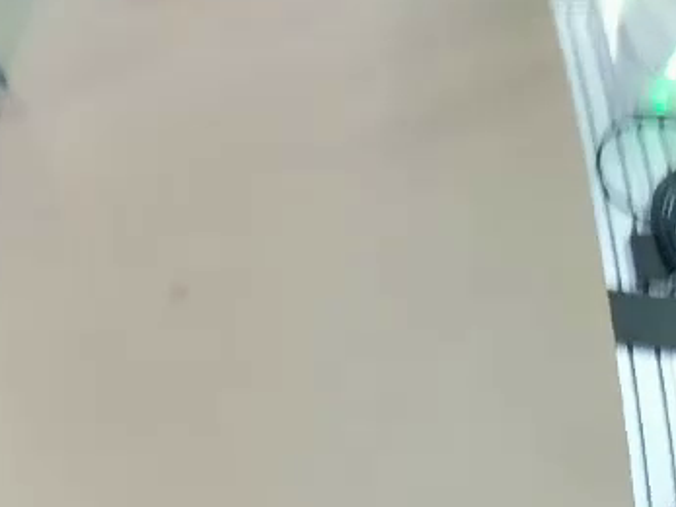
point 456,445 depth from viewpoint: 50.4 cm
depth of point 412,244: 58.4 cm
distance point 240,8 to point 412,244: 34.4 cm
